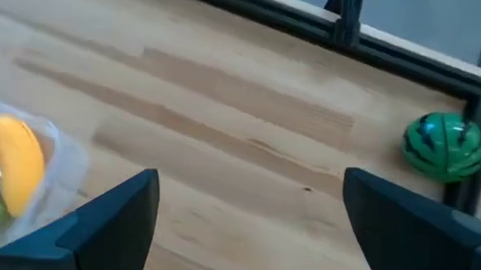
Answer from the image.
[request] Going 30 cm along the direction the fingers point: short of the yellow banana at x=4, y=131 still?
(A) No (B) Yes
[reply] A
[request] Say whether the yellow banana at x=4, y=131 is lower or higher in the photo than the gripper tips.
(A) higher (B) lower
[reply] A
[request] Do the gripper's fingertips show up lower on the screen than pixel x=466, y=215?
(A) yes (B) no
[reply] B
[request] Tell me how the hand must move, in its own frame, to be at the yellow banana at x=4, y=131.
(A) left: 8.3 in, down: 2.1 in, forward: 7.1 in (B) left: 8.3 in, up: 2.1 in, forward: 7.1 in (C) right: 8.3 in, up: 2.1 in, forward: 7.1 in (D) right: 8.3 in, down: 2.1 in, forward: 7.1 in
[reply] A
